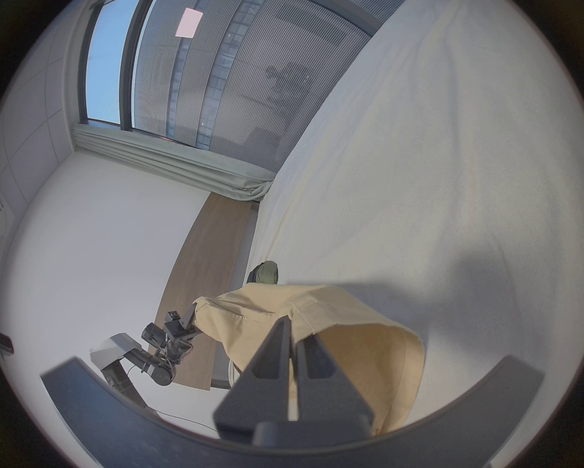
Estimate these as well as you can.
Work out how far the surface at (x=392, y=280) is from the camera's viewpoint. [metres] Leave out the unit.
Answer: 0.169
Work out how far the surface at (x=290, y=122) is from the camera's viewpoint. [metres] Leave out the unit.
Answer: 1.032
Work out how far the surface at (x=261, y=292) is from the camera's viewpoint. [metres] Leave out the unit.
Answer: 0.274
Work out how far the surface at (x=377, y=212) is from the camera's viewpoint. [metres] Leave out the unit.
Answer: 0.223
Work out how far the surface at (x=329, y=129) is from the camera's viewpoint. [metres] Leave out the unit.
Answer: 0.506
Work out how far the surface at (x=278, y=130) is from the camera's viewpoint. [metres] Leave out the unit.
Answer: 1.079
